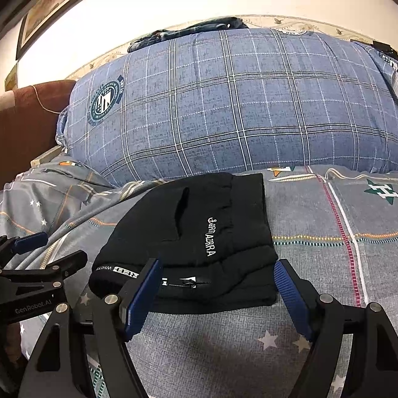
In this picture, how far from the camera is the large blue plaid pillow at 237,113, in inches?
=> Around 16.5 in.
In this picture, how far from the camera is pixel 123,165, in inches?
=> Around 20.0 in.
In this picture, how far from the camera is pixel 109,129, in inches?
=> Around 19.5 in.
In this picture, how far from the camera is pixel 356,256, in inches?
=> Around 5.8 in.
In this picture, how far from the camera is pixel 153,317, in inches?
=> Around 6.0 in.
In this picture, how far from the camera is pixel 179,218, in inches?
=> Around 8.2 in.
